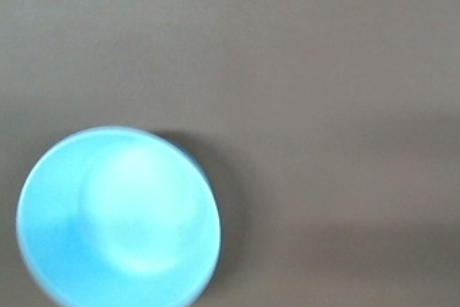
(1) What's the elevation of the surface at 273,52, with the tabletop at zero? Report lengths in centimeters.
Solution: roughly 0.0 centimeters
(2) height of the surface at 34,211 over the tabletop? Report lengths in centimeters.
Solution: roughly 3.5 centimeters
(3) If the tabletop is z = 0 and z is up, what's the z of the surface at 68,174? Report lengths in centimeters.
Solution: roughly 1.9 centimeters
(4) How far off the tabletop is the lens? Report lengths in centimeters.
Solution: roughly 33.1 centimeters
